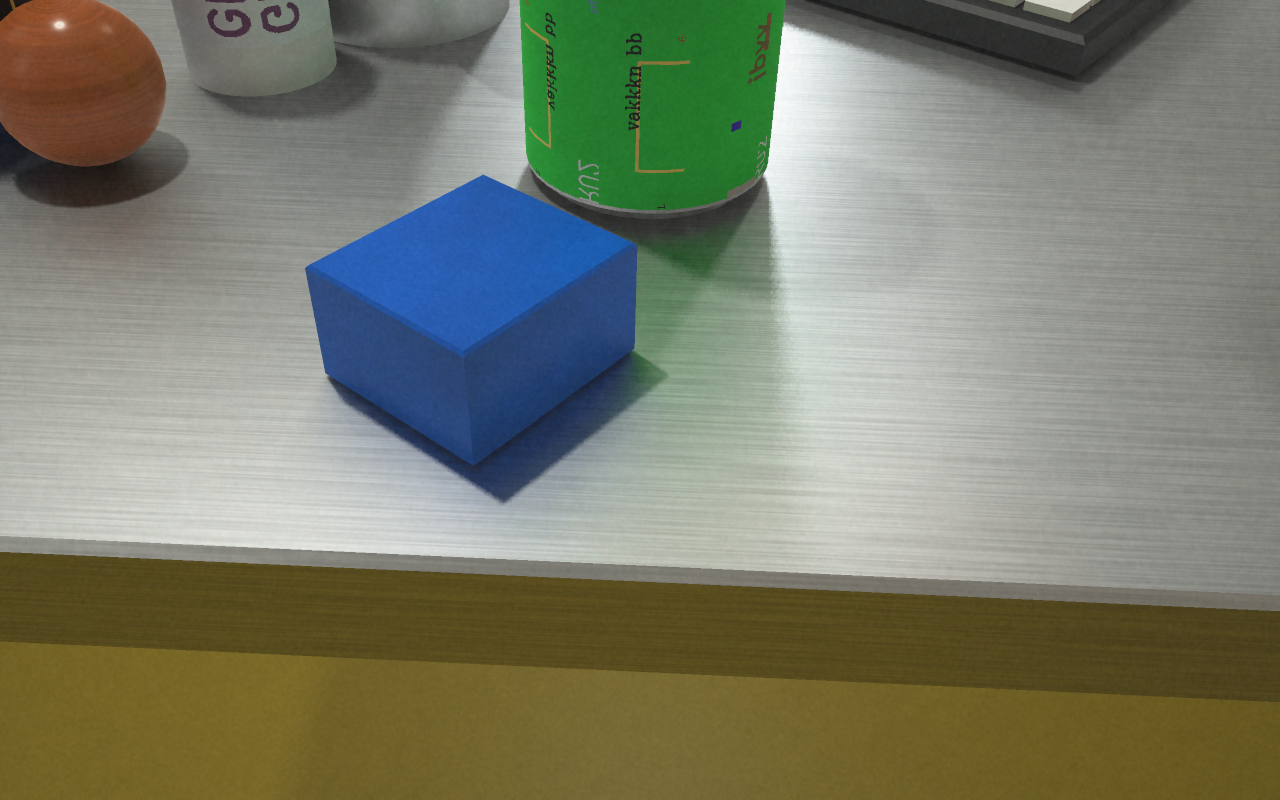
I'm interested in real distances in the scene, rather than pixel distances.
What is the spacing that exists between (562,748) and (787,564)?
0.978 metres

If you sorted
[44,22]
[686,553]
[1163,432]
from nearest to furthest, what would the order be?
[686,553] < [1163,432] < [44,22]

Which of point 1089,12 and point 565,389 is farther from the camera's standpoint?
point 1089,12

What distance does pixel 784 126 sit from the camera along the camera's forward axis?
0.336 m

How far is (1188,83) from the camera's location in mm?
366

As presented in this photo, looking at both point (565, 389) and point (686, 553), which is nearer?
point (686, 553)

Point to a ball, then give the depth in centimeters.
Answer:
(78,81), 27.9 centimeters

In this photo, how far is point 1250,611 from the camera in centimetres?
20.2

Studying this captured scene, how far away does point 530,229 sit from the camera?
23.6cm

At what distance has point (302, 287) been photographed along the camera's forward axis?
0.874 feet

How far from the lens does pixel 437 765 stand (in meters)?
1.107

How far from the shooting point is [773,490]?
0.219 m

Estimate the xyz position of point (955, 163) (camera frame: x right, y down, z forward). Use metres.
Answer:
(0.088, -0.066, 0.321)

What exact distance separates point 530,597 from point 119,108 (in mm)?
175

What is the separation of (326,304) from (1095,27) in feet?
0.877

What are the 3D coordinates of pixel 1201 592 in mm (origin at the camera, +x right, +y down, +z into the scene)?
(99, 34, 202)

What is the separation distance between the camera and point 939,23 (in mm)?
383

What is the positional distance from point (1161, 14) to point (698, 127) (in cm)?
23.1
